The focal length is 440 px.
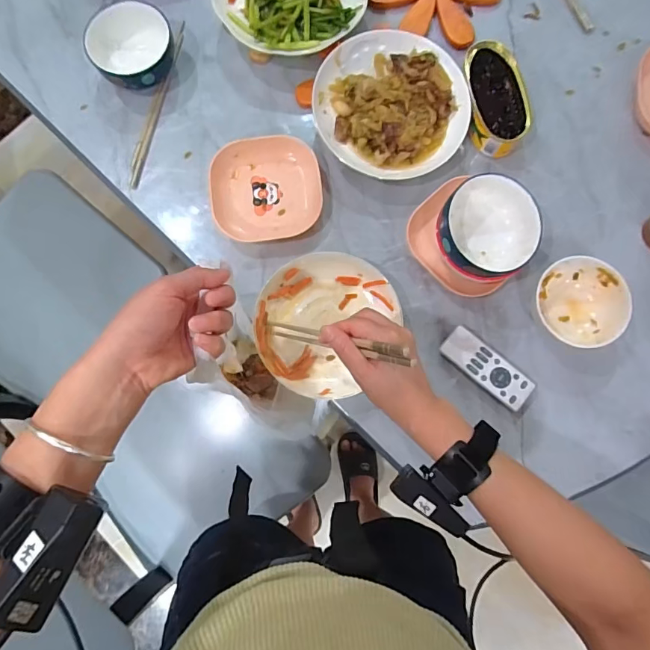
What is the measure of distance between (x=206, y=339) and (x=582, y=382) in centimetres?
47.8

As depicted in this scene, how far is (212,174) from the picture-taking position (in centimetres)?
56.7

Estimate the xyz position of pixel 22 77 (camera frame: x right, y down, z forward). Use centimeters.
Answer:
(-41.9, -34.3, 61.4)

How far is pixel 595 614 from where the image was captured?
11.72 inches

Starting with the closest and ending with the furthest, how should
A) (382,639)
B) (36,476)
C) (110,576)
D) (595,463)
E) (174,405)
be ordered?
(36,476), (382,639), (595,463), (174,405), (110,576)

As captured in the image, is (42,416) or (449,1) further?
(449,1)

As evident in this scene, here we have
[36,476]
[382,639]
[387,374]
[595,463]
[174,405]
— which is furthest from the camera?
[174,405]

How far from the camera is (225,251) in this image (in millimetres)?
577

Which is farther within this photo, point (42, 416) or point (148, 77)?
point (148, 77)

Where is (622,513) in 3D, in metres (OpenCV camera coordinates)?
(0.611, 0.387, 0.909)

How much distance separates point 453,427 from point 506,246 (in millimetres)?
256

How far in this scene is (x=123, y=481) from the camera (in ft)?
2.645

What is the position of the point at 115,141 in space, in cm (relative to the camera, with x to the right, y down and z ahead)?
(-28.4, -24.9, 60.1)

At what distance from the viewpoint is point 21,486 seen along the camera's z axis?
0.847 ft

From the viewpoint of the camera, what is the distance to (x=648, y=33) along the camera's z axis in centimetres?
64.4

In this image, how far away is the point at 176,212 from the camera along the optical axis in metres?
0.588

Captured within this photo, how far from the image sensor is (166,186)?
592 millimetres

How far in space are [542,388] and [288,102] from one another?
511mm

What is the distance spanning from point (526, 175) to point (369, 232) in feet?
0.750

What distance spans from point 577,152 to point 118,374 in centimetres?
64.9

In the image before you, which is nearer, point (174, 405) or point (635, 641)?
point (635, 641)

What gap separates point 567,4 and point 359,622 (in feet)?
2.737

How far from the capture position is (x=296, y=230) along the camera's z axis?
22.97 inches
